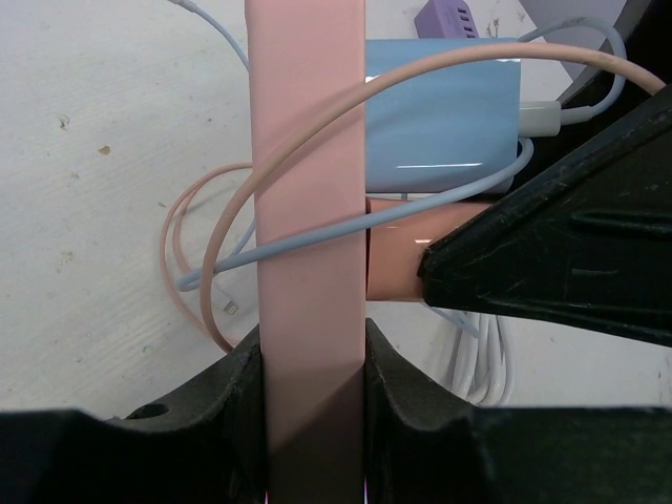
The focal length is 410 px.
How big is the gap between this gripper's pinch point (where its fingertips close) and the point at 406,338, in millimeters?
177

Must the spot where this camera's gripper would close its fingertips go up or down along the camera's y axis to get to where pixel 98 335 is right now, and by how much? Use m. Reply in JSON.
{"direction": "down", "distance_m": 0.020}

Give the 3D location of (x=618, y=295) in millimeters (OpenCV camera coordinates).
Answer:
(61, 9, 89)

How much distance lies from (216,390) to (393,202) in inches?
2.36

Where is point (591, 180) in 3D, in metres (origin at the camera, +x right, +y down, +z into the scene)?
(0.052, -0.016, 0.084)

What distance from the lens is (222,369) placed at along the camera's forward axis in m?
0.10

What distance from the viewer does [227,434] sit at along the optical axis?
0.257 feet

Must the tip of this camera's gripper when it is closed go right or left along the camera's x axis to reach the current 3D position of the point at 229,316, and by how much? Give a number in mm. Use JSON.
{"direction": "left", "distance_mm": 63}

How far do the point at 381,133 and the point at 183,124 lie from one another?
0.713ft

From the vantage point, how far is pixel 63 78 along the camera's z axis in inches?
9.90

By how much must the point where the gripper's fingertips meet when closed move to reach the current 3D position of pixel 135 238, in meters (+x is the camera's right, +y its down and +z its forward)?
(-0.117, -0.034, 0.098)

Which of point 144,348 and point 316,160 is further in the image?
point 144,348

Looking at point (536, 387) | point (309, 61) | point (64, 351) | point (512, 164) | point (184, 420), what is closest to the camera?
point (184, 420)

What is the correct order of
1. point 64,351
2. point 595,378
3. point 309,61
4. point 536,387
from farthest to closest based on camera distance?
point 595,378
point 536,387
point 64,351
point 309,61

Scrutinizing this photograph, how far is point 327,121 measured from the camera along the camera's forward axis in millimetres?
89

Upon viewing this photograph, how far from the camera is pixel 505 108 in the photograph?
0.11m

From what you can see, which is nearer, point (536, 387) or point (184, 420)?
point (184, 420)

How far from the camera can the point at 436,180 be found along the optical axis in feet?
0.36

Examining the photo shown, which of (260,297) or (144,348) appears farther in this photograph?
(144,348)

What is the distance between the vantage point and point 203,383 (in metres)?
0.09

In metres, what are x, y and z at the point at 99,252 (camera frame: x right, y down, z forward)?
(-0.141, -0.002, 0.235)

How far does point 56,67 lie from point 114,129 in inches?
1.97

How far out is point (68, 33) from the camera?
26.0 cm

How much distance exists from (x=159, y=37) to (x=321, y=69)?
261mm

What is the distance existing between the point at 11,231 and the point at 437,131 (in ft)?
0.77

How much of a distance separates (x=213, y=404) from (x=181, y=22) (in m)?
0.31

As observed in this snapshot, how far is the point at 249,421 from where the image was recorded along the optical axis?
99 mm
